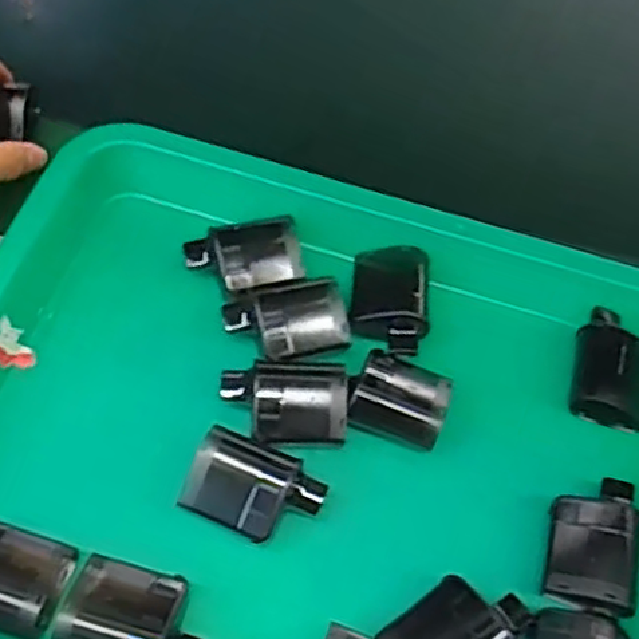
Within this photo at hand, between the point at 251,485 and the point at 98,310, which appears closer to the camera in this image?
the point at 251,485

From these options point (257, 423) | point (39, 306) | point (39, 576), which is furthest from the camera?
point (39, 306)

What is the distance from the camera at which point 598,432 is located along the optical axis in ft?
1.265

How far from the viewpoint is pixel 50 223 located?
400 millimetres

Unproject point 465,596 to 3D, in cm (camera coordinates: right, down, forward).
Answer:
(5.8, 11.0, 33.2)

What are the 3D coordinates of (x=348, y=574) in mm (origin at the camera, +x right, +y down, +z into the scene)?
(13, 108, 354)

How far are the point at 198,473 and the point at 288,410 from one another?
47mm

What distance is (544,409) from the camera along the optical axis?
0.396 meters

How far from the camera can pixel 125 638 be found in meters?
0.310

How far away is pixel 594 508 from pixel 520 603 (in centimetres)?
5.4

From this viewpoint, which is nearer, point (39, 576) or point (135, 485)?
point (39, 576)

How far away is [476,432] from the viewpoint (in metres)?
0.388

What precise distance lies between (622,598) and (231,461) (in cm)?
16.8

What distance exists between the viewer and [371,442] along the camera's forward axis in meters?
0.385

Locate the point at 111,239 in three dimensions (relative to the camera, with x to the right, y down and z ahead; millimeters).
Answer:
(-104, -40, 418)

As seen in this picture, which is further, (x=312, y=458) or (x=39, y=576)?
(x=312, y=458)

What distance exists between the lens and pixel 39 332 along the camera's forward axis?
1.296 ft

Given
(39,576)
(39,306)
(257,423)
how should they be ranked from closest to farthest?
(39,576) < (257,423) < (39,306)

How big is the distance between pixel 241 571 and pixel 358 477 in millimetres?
66

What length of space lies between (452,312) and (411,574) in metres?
0.134

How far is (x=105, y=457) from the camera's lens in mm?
378

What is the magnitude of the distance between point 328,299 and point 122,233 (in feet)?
0.370

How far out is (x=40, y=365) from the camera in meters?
0.391
